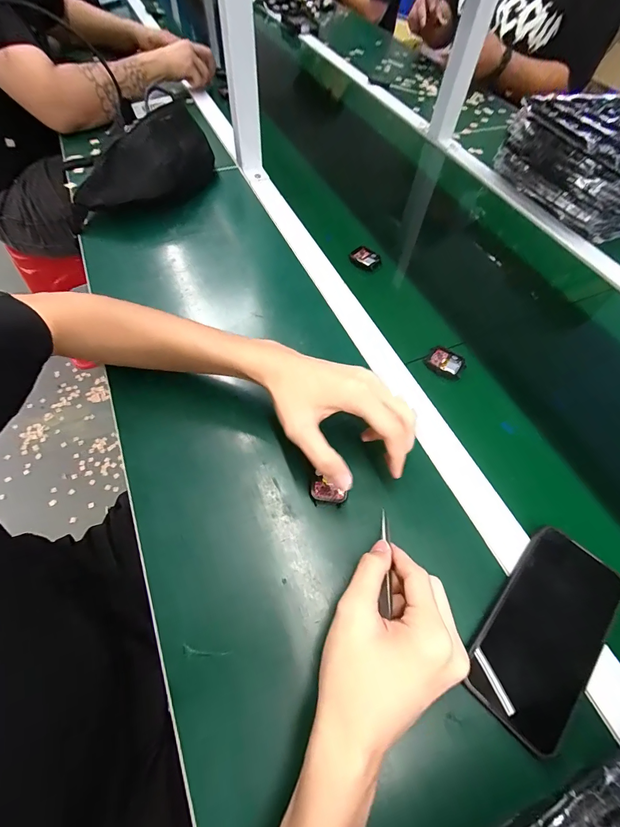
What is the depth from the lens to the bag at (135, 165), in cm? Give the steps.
Edge pixels: (71, 212), (209, 143)
True span across the line of sight ≈ 24.9 cm
Span in pixels = √((209 − 71)² + (212 − 143)²) = 154 px
Focal length ≈ 350 px
Distance from the camera = focal length × true span ÷ span in pixels = 350 × 24.9 ÷ 154 = 56.6 cm
